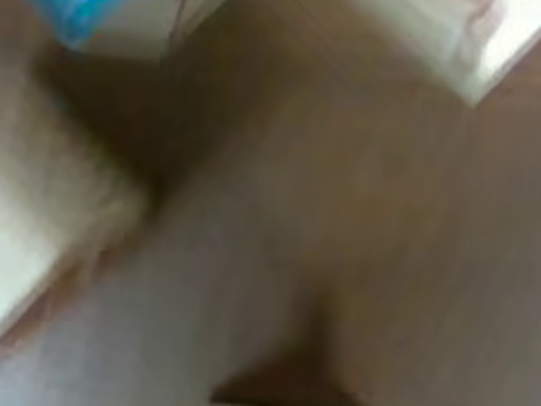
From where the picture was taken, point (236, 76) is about 10.7 cm away.
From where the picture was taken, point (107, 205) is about 10.5 cm away.
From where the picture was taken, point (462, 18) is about 7.1 cm away.
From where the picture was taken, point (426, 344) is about 10.8 cm away.
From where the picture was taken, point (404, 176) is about 10.5 cm away.
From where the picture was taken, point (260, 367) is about 11.3 cm away.
